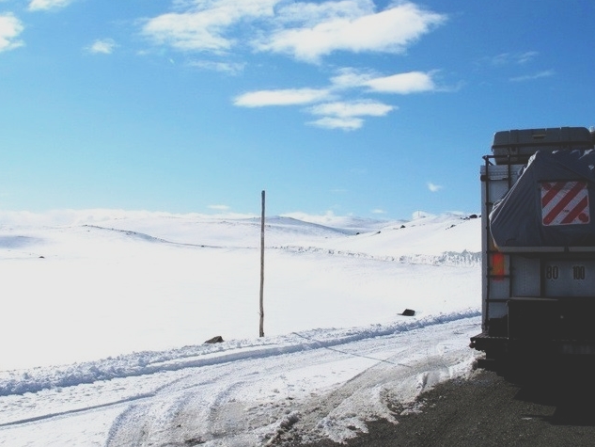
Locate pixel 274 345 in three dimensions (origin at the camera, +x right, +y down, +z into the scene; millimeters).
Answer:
(-445, 2438, 12530)

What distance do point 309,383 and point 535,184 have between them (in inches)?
159

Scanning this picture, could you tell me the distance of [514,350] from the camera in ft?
24.1

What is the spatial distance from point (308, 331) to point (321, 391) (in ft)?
22.0

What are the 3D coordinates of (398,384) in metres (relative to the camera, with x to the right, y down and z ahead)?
(1.40, 2.24, 8.70)

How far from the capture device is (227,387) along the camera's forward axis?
8631 mm

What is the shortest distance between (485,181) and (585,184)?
1297 millimetres

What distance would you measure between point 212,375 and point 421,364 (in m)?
3.41

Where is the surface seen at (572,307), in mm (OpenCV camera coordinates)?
(3182, 969, 7200)

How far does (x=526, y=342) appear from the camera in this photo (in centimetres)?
730

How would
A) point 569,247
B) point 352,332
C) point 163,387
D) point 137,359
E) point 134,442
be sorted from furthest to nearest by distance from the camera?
1. point 352,332
2. point 137,359
3. point 163,387
4. point 569,247
5. point 134,442

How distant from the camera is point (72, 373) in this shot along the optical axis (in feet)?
31.1

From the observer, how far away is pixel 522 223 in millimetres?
7465

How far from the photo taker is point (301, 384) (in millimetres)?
8779

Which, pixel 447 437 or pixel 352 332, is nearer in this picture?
pixel 447 437

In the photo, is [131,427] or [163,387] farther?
[163,387]

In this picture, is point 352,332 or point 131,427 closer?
point 131,427

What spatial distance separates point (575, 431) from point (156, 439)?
4.21 meters

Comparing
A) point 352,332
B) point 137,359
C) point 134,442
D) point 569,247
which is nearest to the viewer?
point 134,442

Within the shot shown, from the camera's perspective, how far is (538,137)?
860cm

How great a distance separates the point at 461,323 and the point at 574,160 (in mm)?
10818

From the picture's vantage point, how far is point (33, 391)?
28.5 feet

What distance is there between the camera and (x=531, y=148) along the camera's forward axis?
860 cm
